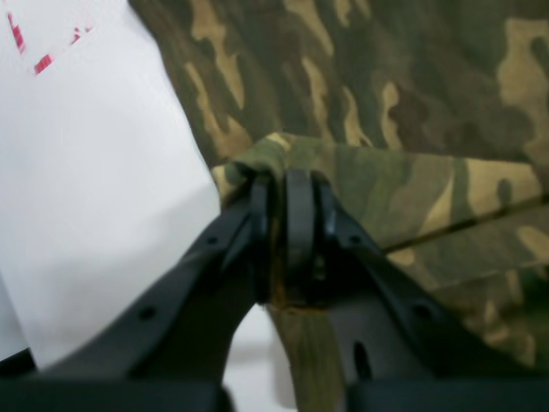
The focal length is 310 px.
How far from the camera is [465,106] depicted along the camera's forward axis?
0.145 metres

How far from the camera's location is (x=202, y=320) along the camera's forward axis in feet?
0.233

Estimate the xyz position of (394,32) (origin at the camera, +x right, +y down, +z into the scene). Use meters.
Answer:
(0.059, -0.085, 0.150)

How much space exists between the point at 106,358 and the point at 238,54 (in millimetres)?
179

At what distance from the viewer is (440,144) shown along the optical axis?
5.90 inches

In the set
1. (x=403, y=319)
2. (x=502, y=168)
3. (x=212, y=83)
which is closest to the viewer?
(x=403, y=319)

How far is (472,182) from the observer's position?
0.140 meters

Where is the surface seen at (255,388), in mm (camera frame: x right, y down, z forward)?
(-13, 123, 207)

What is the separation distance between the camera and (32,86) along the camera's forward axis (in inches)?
10.62

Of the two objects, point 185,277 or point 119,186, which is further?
point 119,186

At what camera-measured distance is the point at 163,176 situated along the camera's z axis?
0.718 ft

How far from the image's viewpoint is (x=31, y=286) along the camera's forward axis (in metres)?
0.307

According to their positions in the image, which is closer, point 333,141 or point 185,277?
point 185,277

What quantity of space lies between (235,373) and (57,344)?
20.0 cm

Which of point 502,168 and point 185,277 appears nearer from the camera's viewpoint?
point 185,277

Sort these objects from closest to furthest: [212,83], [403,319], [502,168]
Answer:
[403,319] → [502,168] → [212,83]

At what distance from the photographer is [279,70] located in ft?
0.583

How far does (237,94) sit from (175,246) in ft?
0.366

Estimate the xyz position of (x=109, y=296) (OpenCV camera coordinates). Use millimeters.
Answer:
(-134, 74, 259)

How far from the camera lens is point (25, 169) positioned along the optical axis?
28.9 centimetres

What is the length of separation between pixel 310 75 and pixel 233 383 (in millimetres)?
205

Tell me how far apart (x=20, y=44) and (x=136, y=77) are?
141 mm

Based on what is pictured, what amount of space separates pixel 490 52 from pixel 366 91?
0.186 feet
